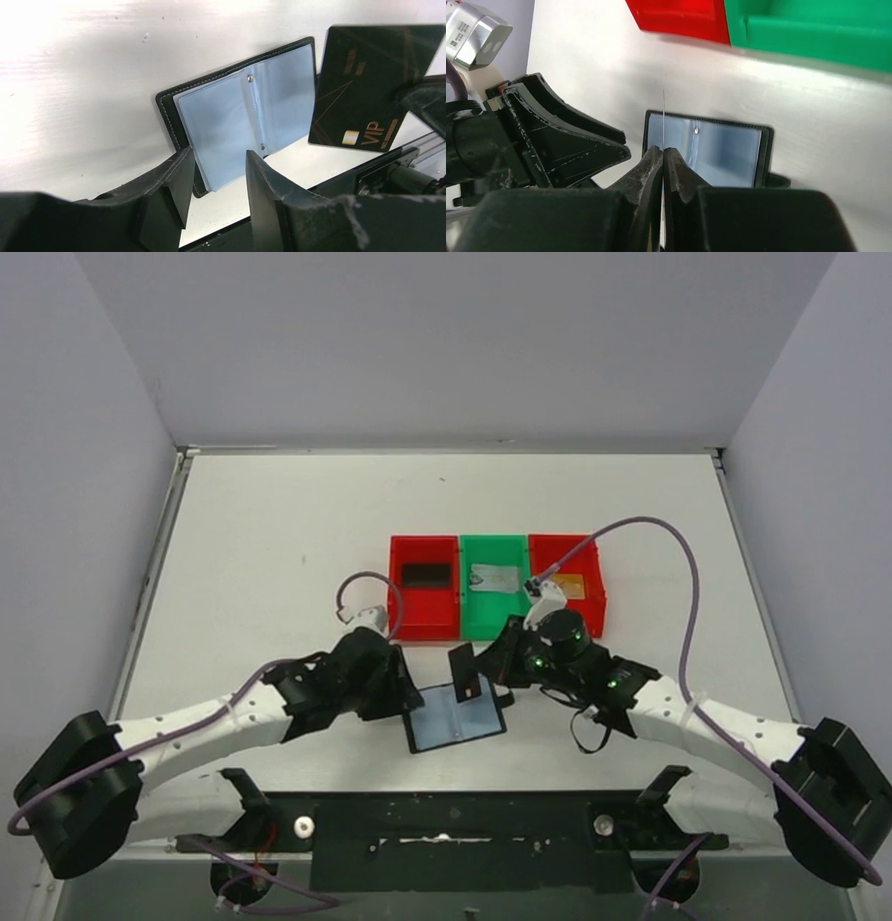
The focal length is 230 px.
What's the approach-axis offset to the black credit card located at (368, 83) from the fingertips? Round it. 2 centimetres
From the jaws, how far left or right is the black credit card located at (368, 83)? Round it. right by 9 centimetres
